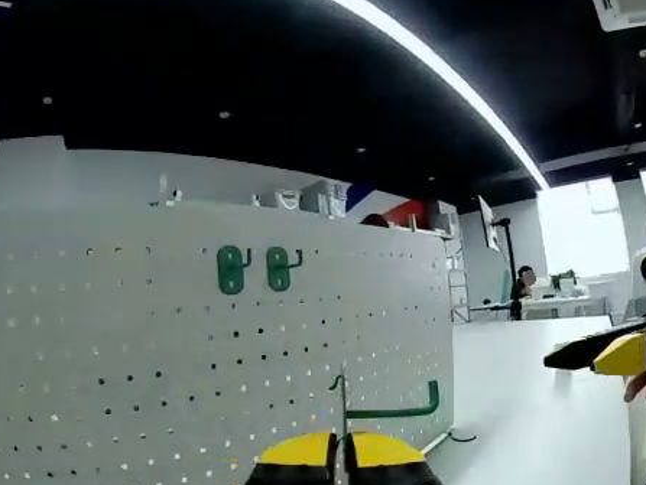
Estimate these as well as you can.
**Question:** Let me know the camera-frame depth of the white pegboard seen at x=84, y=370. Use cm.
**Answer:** About 16.8 centimeters

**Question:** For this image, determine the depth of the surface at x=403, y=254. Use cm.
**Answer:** About 44.0 centimeters

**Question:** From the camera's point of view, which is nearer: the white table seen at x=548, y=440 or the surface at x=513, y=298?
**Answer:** The white table seen at x=548, y=440

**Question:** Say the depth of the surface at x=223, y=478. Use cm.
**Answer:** About 21.1 centimeters

